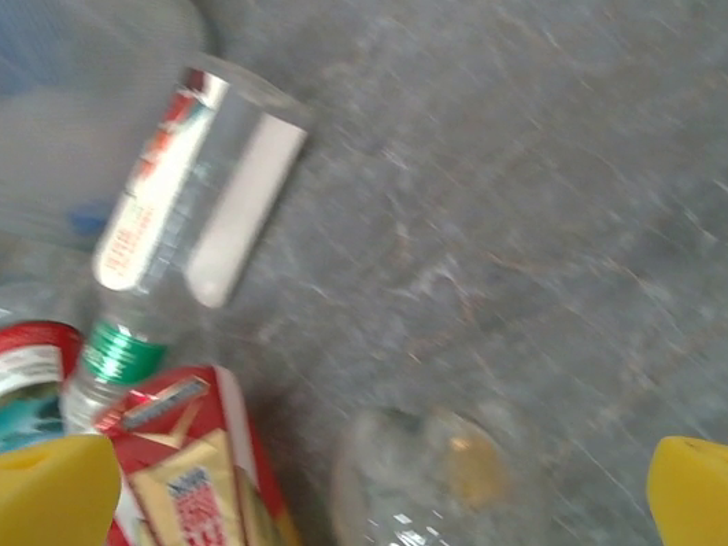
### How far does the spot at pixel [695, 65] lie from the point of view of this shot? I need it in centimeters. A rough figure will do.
About 20 cm from the camera.

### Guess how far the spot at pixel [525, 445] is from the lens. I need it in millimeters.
204 mm from the camera.

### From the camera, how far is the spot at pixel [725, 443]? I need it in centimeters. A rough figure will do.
Close to 17 cm.

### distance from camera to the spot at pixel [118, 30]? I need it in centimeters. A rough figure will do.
Somewhere near 31 cm.

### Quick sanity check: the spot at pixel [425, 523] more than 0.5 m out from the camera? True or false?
false

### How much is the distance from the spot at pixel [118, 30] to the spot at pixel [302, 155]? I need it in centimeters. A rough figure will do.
My estimate is 13 cm.

